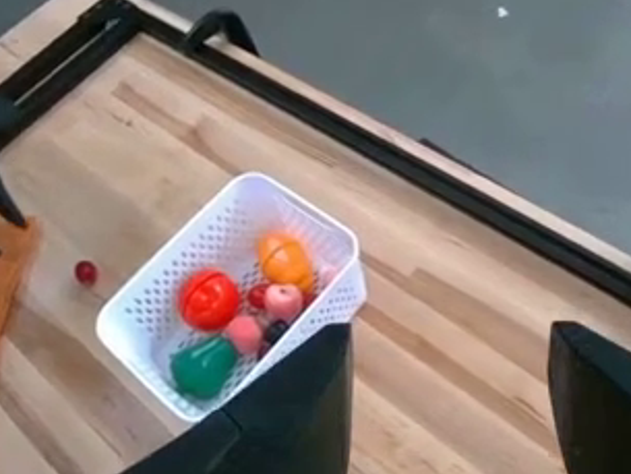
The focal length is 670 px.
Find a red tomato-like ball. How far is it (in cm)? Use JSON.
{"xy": [209, 294], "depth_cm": 58.9}
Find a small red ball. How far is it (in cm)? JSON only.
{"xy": [85, 272], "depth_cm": 67.0}
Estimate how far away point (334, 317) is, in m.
0.573
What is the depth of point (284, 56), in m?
2.095
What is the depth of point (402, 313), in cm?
60.2
